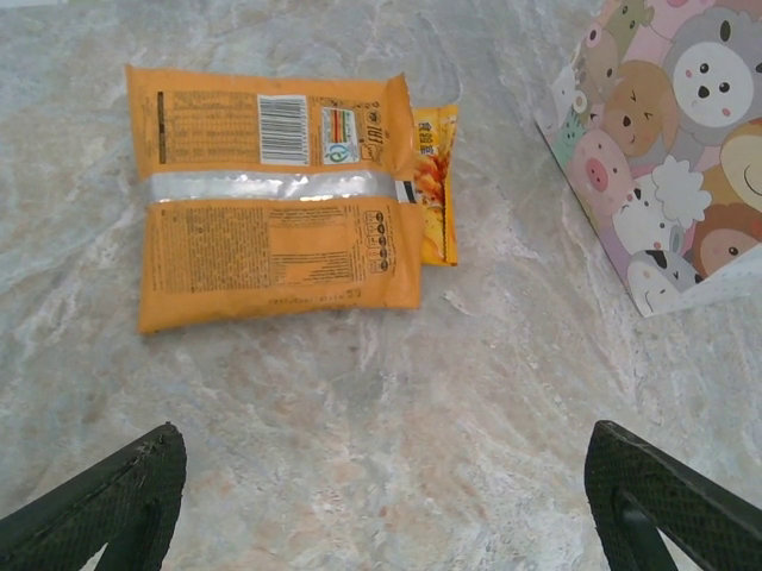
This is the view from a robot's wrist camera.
If things can only be pushed leftward in the camera's view, which of the large packet at column 283, row 211 or the yellow packet at column 437, row 121 should be pushed to widen the gap between them?
A: the large packet B: the yellow packet
Answer: A
With x increasing to the right across the image, is the x-coordinate of the yellow packet at column 437, row 121 less than that of the large packet at column 283, row 211?
A: yes B: no
Answer: B
